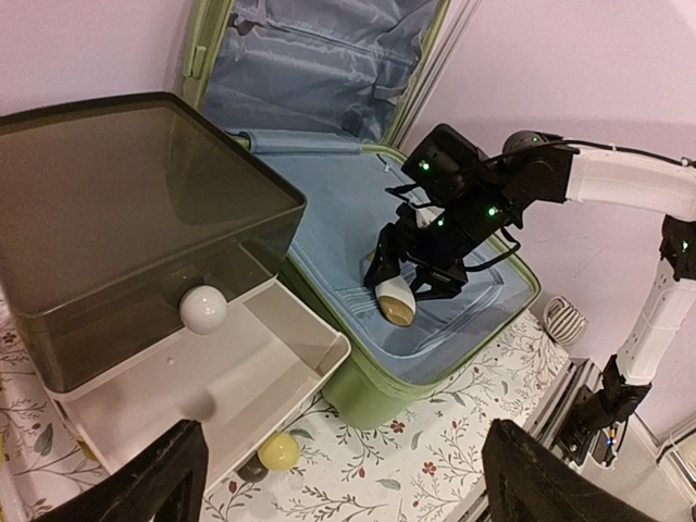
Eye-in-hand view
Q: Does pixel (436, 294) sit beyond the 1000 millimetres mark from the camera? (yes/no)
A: No.
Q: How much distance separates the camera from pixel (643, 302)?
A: I'd say 590 millimetres.
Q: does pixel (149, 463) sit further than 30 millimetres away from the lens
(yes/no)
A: Yes.
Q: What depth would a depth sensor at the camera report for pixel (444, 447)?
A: The depth is 398 millimetres.
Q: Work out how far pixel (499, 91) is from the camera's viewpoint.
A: 751 millimetres or so.
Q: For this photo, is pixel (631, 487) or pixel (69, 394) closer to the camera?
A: Pixel (69, 394).
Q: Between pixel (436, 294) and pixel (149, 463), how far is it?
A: ~425 millimetres
